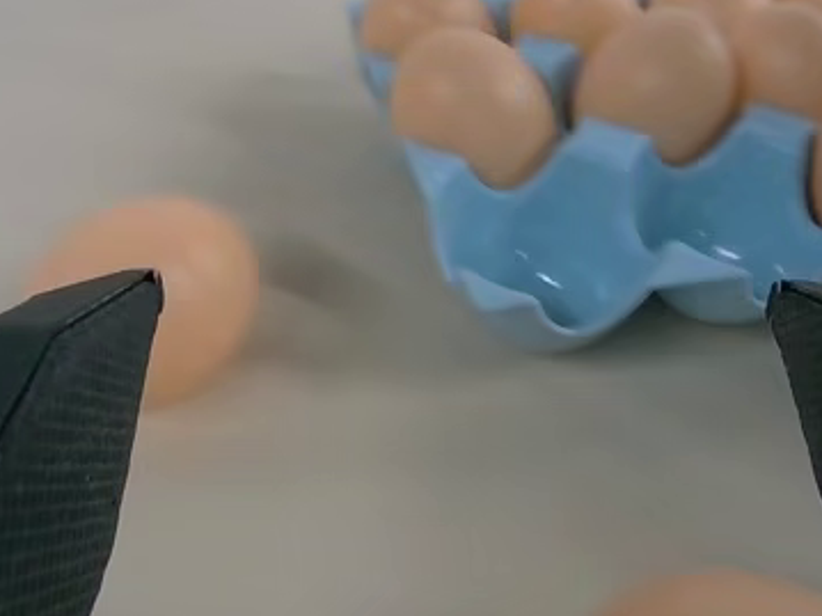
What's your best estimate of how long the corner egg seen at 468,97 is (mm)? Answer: 43 millimetres
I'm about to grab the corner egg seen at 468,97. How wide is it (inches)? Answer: 1.2 inches
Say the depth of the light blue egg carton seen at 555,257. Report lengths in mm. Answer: 210 millimetres
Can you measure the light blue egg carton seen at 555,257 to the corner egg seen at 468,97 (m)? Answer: 0.043 metres
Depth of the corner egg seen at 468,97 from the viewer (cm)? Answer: 21.3 centimetres
